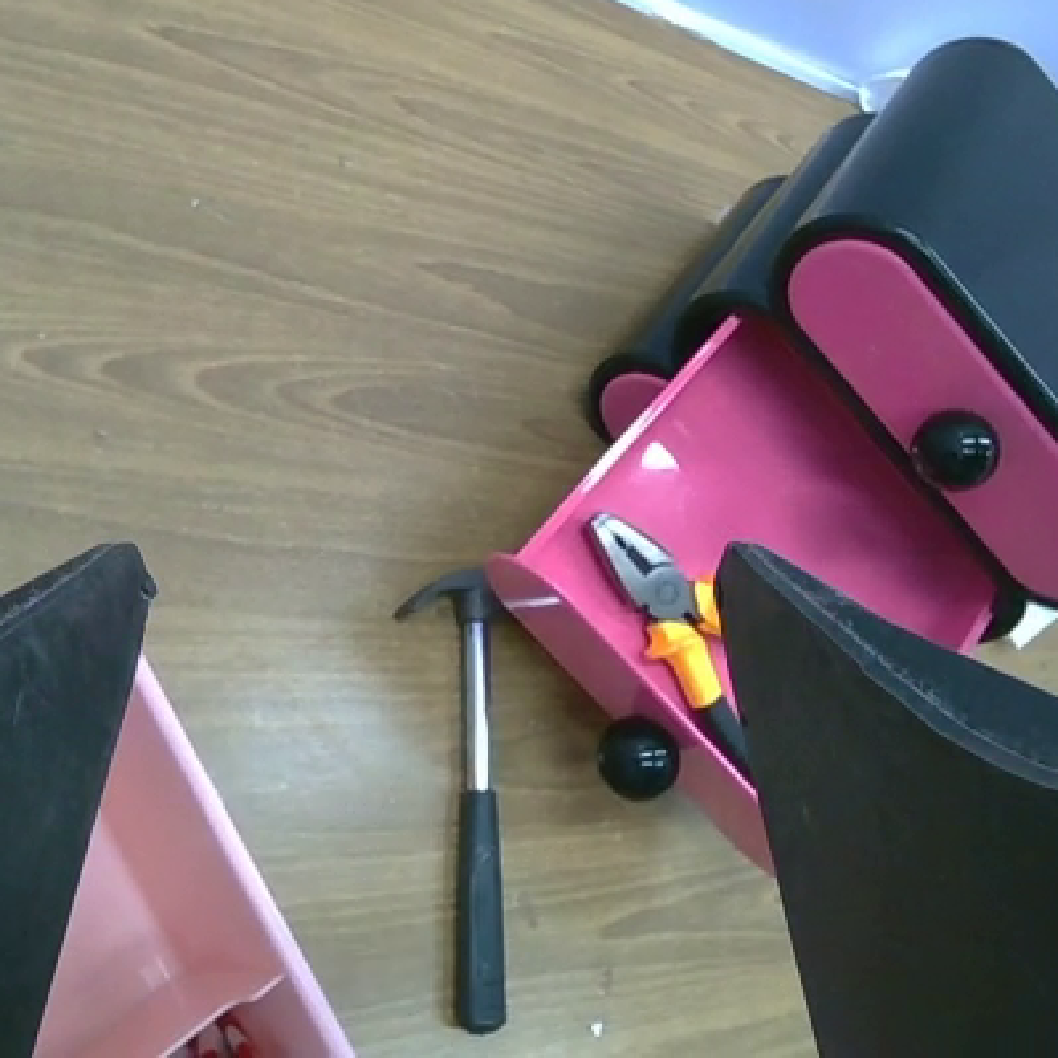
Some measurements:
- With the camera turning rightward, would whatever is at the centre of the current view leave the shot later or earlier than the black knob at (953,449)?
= earlier
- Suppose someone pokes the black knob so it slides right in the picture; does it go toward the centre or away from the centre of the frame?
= away from the centre
